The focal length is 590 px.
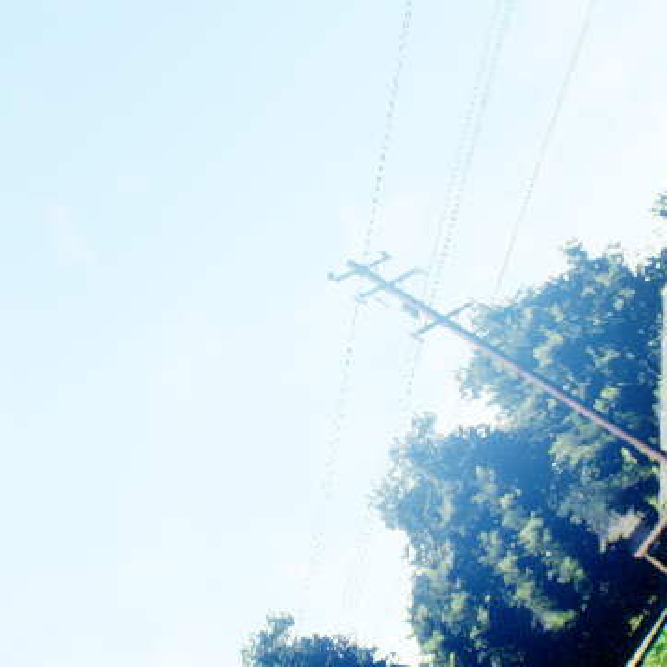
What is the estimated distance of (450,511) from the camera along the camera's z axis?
57.7 meters

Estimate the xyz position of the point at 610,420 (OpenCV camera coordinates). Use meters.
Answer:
(5.32, 1.68, 11.43)

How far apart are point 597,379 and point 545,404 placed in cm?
478

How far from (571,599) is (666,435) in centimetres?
2690

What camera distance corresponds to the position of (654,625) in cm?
3647

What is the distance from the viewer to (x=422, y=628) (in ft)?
138

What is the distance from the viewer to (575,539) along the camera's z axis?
1951 inches

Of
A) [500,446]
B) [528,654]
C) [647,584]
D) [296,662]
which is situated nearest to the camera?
[528,654]

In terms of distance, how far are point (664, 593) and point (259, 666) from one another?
32683 millimetres

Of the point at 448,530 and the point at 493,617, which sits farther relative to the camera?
the point at 448,530

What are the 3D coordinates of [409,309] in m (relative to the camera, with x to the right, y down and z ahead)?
(1.83, -0.56, 14.14)

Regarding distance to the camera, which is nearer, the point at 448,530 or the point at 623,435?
the point at 623,435

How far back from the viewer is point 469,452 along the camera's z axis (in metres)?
68.7

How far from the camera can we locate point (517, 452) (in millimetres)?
73240

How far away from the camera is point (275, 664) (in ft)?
166

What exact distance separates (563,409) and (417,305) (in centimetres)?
4310

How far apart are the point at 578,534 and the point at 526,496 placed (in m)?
4.87

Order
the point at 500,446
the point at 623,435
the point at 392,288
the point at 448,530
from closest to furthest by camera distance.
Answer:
the point at 623,435, the point at 392,288, the point at 448,530, the point at 500,446

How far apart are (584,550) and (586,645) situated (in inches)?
268

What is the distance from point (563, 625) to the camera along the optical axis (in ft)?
147

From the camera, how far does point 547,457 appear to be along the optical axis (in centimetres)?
7240

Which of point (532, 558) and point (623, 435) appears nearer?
point (623, 435)

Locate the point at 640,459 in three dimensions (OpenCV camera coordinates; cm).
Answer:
(2409, 995, 4675)
